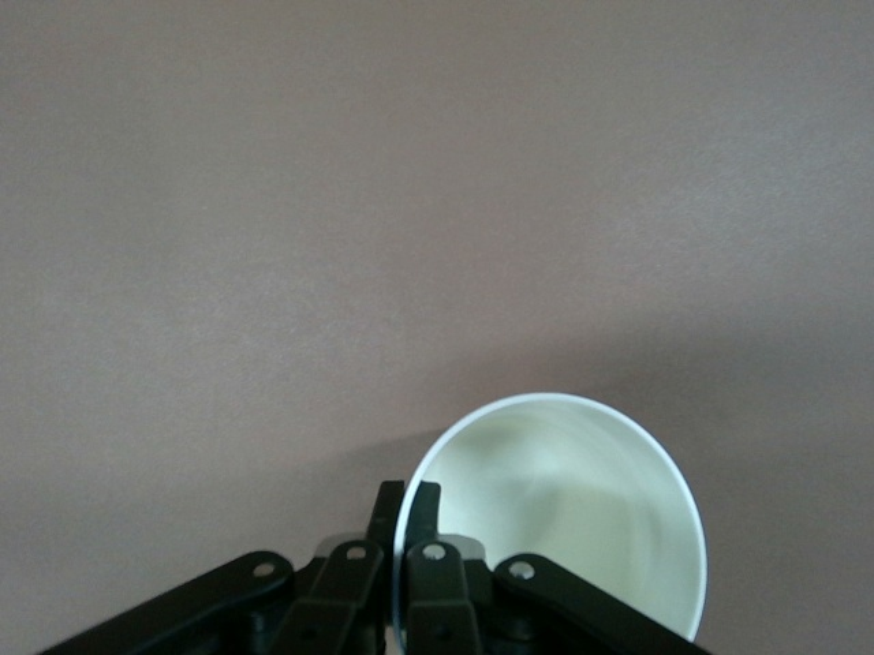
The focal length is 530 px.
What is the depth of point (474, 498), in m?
0.205
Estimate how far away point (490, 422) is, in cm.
20.1
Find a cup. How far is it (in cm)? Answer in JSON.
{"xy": [553, 476], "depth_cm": 20.1}
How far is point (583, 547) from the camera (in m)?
0.186
